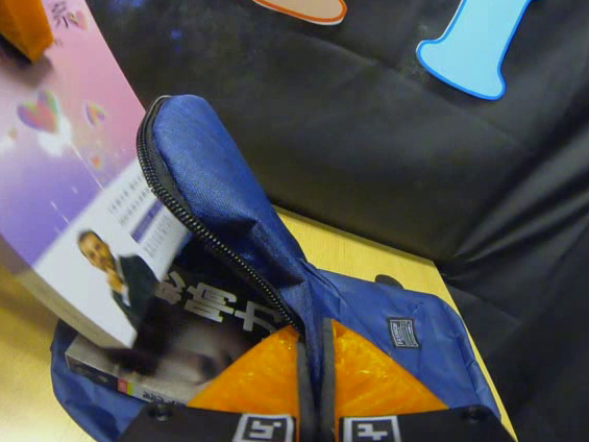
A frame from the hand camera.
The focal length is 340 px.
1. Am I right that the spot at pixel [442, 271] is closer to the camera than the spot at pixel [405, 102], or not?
No
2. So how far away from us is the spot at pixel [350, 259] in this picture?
About 54.9 centimeters
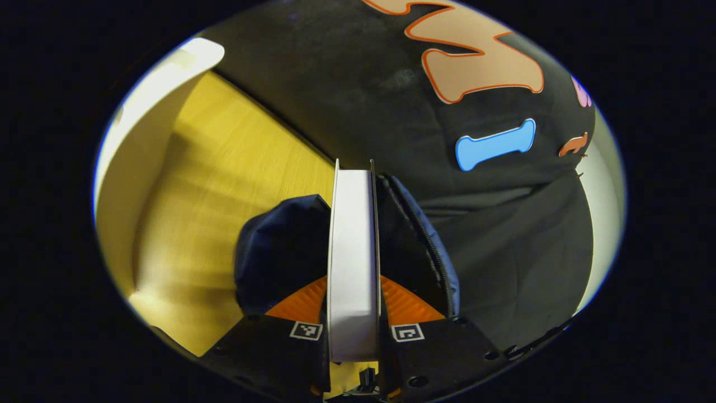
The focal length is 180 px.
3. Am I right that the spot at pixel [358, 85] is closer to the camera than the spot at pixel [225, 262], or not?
No
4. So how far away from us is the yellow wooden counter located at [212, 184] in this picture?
About 17.3 centimeters
